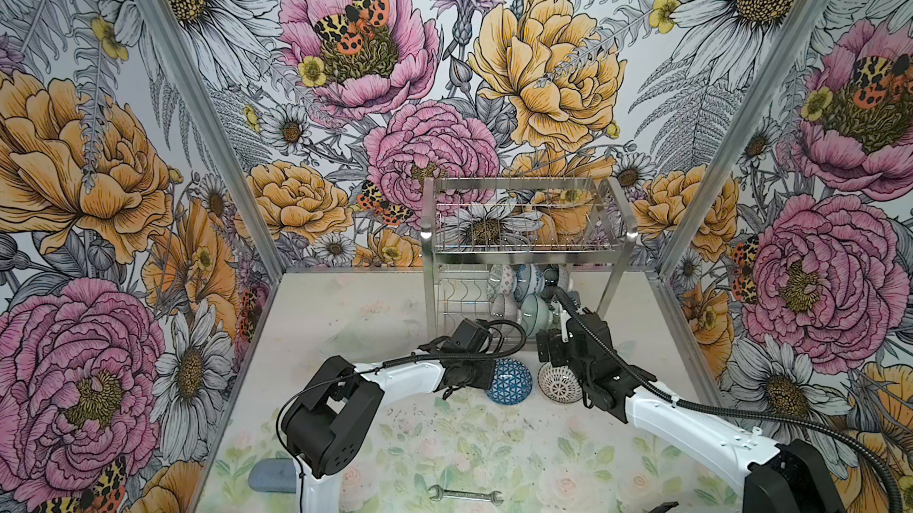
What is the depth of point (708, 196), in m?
1.052
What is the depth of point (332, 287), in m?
1.195
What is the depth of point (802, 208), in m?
0.792
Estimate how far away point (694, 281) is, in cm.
114.3
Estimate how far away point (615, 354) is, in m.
0.662
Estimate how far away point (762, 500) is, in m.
0.425
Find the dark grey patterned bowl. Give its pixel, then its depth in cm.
(549, 277), 114.1 cm
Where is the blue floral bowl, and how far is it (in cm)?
(525, 272), 113.5 cm
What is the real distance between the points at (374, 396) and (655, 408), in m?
0.381
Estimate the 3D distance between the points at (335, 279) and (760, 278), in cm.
108.0
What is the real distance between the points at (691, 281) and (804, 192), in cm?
40.5
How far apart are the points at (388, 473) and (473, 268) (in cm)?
59.8
